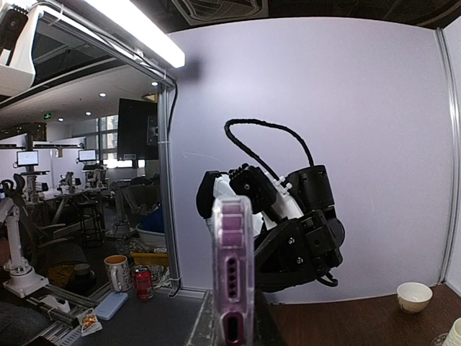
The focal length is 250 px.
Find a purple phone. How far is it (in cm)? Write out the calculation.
Pixel: (233, 215)
Edge pixels: (213, 271), (253, 270)
Span in the image = sqrt((253 - 213)^2 + (271 - 270)^2) = 40 px
Physical span ≈ 1.1 cm
Distance = focal length * physical span / span in the image = 250 * 1.1 / 40 = 6.9 cm
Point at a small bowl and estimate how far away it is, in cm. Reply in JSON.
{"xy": [413, 295], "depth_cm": 54.3}
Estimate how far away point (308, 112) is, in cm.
69.3
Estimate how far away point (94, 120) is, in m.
3.785
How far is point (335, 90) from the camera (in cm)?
67.4
